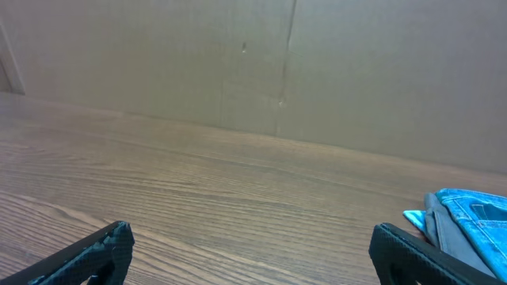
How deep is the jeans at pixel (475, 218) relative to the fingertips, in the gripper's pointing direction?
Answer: 0.183 m.
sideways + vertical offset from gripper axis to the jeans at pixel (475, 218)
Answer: Move the gripper 0.282 m right and 0.151 m down.
